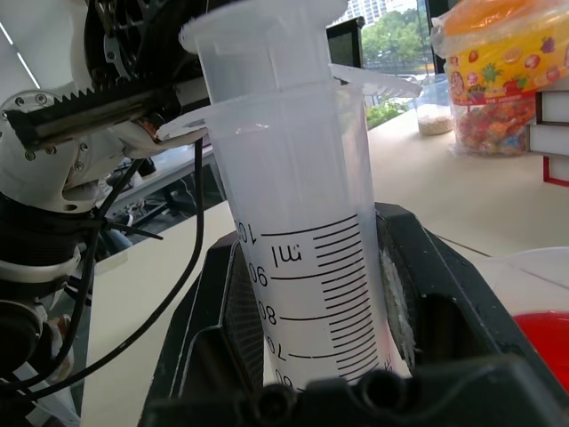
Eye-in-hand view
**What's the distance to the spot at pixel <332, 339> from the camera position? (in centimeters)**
7.8

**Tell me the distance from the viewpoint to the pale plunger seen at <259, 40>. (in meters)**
0.065

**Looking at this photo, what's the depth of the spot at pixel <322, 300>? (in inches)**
2.9

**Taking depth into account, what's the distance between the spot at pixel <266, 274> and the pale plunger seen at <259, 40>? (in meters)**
0.046

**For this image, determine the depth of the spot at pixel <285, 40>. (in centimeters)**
6.6

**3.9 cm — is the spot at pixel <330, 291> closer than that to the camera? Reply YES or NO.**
NO

